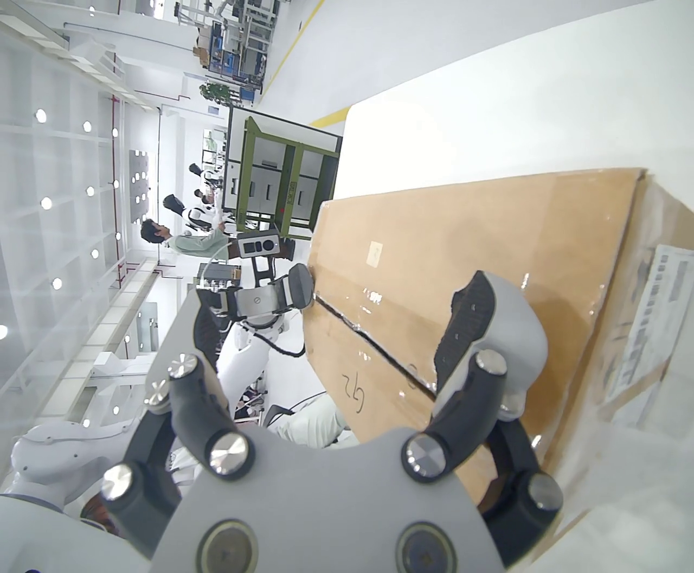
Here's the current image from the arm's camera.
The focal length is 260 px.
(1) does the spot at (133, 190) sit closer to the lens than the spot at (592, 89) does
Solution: No
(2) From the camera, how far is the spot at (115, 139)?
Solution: 18.2ft
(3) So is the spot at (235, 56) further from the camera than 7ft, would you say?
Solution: Yes
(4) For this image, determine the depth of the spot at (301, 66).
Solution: 10.9ft
